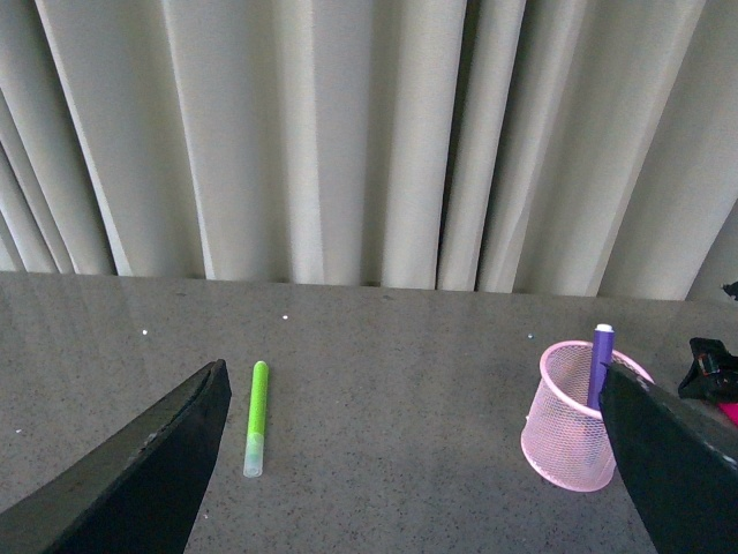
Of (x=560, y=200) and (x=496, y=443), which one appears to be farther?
(x=560, y=200)

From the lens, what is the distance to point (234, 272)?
670 millimetres

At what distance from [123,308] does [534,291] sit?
587 mm

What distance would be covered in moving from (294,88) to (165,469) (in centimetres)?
52.8

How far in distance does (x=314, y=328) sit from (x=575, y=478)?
0.328 meters

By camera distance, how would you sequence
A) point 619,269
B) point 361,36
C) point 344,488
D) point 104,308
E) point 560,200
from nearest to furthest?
point 344,488, point 361,36, point 104,308, point 560,200, point 619,269

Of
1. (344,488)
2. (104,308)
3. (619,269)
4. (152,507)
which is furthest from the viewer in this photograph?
(619,269)

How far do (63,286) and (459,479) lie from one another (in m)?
0.575

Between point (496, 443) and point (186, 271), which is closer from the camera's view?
point (496, 443)

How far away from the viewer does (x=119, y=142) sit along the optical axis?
0.555m

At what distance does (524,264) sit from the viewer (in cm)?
67.9

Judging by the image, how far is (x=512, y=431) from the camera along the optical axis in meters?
0.449

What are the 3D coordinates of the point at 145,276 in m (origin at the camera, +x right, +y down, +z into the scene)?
(-0.324, -0.010, 0.667)

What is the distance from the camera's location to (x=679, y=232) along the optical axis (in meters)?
0.628

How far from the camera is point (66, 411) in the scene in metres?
0.443

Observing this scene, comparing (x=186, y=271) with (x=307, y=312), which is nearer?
(x=307, y=312)

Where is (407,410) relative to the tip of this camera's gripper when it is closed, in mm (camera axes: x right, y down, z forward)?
(30, 107, 364)

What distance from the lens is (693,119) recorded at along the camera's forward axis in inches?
22.05

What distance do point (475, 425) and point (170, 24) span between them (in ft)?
1.677

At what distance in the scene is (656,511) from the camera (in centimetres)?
8.3

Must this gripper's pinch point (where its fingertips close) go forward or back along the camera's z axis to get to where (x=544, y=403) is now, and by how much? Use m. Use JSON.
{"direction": "forward", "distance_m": 0.281}

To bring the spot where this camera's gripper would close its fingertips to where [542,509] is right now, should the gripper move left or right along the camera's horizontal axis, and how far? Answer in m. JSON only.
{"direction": "right", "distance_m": 0.135}

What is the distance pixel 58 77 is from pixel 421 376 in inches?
21.20

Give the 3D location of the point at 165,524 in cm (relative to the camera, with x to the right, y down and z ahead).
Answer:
(-3.4, 4.0, 7.6)

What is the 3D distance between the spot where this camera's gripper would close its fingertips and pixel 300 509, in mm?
317

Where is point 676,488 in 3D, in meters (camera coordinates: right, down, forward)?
(0.053, 0.035, 0.078)

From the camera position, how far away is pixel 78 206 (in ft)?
1.970
